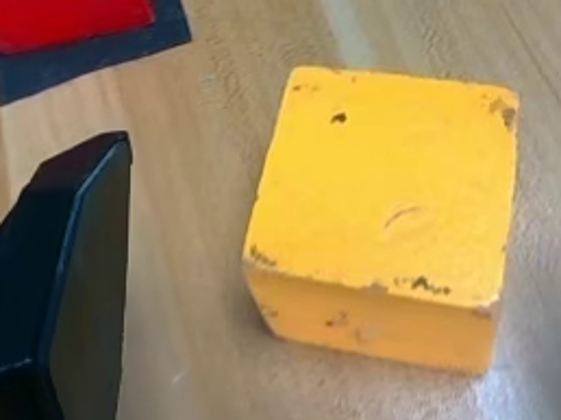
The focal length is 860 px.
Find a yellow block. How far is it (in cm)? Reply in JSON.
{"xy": [379, 205], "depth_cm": 13.6}
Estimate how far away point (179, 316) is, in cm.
16.4
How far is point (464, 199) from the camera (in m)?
0.14
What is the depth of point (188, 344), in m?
0.16
